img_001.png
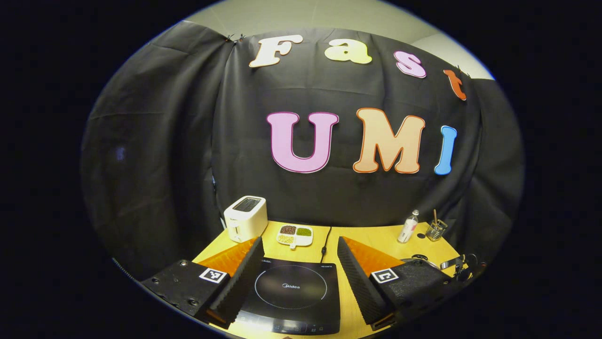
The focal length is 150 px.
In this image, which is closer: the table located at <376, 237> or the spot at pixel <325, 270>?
The spot at pixel <325, 270>
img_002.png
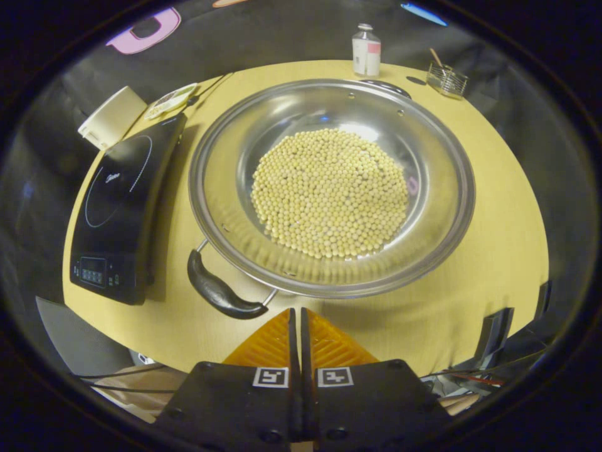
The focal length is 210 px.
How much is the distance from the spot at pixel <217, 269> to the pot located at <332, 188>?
6.7 inches
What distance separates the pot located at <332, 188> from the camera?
8.6 inches
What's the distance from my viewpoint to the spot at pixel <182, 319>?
7.7 inches
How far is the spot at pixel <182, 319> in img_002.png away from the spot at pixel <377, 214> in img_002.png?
10.8 inches
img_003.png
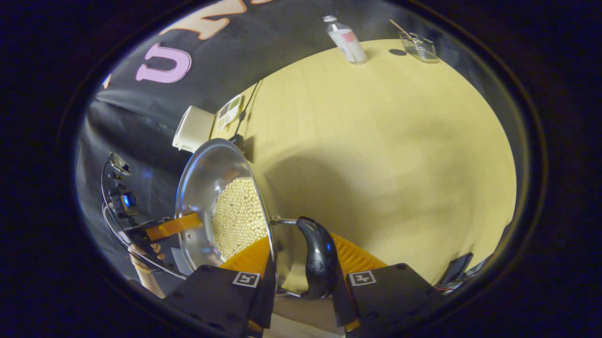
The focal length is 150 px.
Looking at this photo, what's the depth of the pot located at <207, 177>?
9.5 inches
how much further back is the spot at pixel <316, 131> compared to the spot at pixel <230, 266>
9.2 inches
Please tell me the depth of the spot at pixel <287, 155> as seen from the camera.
13.3 inches
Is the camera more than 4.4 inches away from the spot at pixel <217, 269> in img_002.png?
Yep
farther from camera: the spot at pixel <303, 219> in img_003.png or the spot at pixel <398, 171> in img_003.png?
The spot at pixel <398, 171> in img_003.png
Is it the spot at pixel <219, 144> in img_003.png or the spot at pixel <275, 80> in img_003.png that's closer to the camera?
The spot at pixel <219, 144> in img_003.png
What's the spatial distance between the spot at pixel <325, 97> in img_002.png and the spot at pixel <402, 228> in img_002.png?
8.3 inches
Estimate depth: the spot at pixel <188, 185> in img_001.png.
23.8 inches
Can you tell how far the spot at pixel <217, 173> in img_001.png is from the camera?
29.1 inches
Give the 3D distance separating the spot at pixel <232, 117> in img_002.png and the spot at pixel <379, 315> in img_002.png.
11.9 inches
